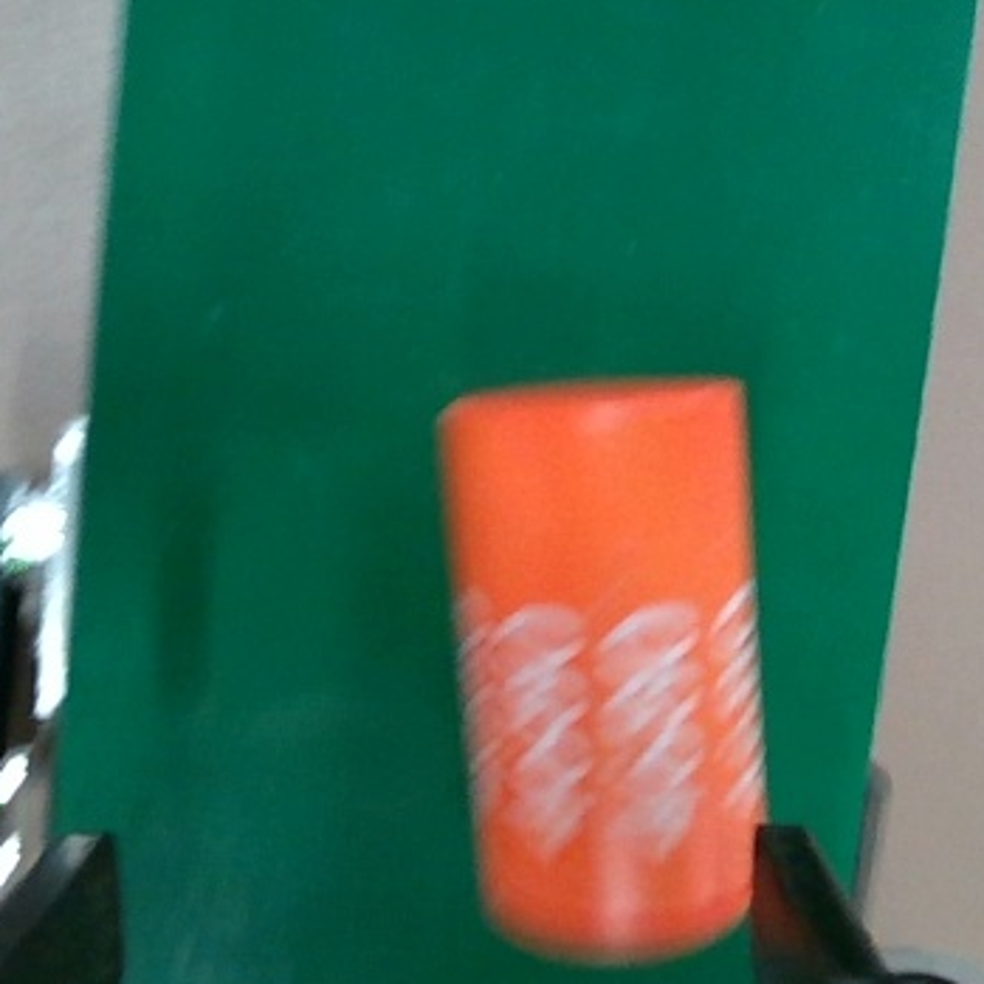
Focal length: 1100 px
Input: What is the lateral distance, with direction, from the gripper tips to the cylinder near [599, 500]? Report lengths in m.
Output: 0.022 meters right.
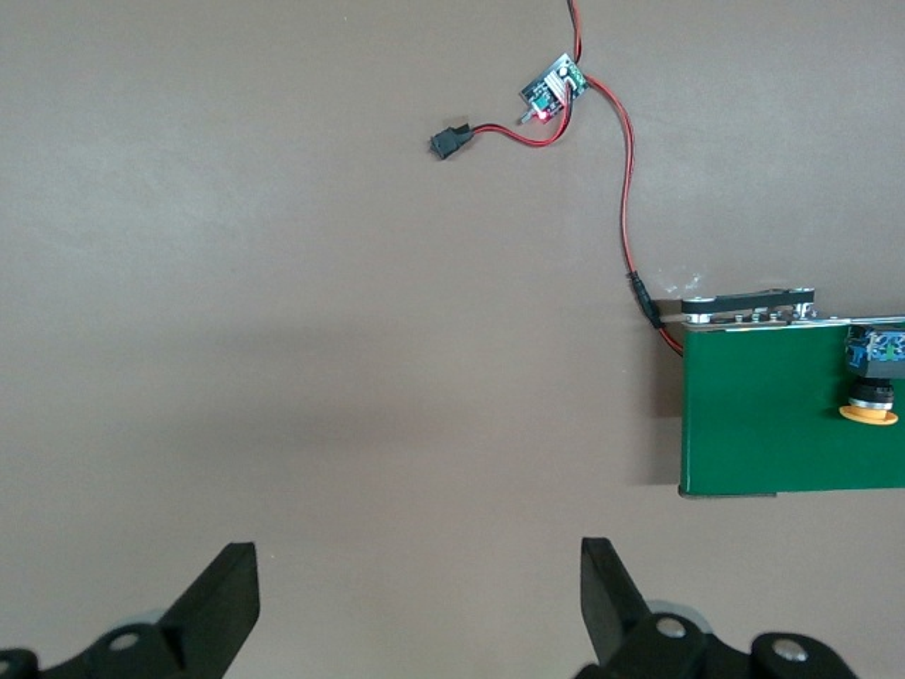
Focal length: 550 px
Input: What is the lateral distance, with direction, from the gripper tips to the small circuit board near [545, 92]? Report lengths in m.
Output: 0.088 meters right.
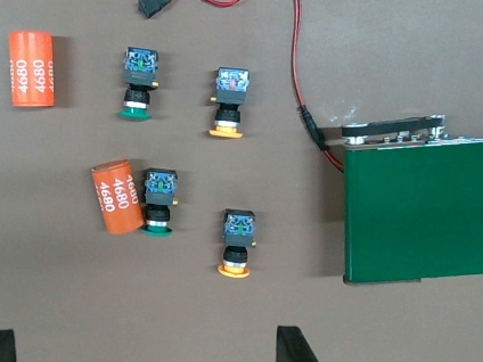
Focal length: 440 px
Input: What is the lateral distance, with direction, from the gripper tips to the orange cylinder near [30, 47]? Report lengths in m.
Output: 0.149 meters left.
